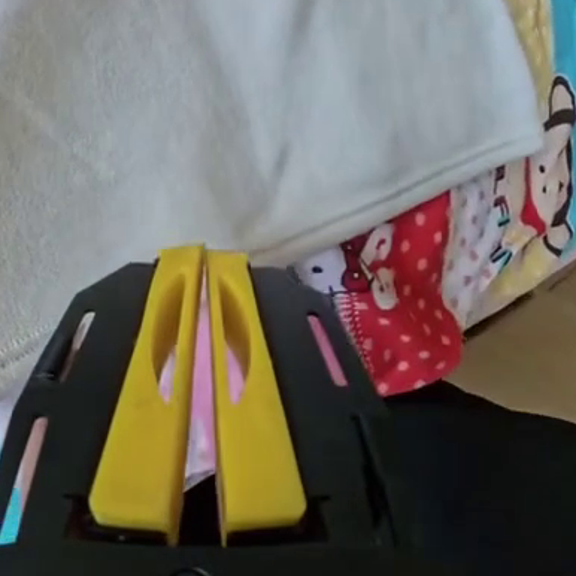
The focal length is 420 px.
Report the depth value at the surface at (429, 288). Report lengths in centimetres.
32.7 cm, roughly.
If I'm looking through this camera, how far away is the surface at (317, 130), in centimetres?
Roughly 23.4 cm.
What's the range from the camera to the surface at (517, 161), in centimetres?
Roughly 37.4 cm from the viewpoint.
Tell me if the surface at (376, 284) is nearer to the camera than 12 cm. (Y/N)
N
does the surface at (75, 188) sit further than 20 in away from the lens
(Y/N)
N
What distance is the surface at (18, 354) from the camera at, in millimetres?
Roughly 172 mm.
